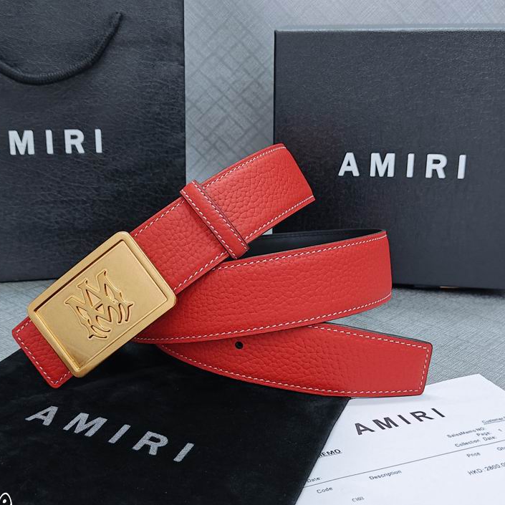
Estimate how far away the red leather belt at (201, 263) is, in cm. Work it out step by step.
Edges: (12, 331), (431, 345)
True size ~ 22.7 cm
Size in the image = sqrt((431 - 12)**2 + (345 - 331)**2) = 419 px
Focal length ~ 710 px
Distance from the camera = focal length * true size / size in the image = 710 * 22.7 / 419 = 38.5 cm
